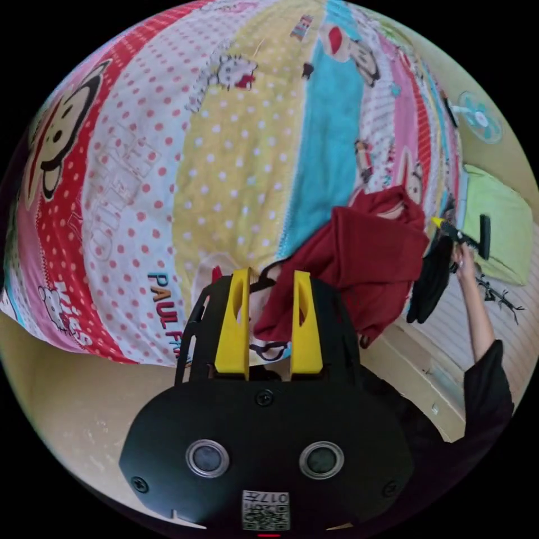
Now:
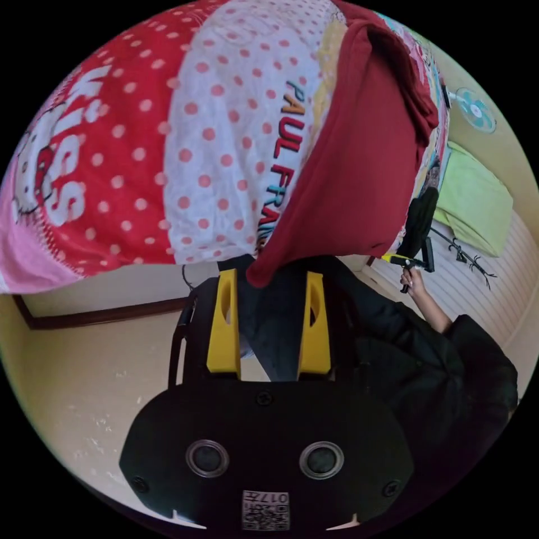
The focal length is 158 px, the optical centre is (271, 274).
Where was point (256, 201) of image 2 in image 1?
[167, 351]
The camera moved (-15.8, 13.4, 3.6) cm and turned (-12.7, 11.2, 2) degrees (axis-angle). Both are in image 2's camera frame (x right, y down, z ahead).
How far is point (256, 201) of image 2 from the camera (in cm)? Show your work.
Same point in image 1: (167, 351)
Lens distortion: too large to triangulate
Depth by eye ≈ 12.5 cm
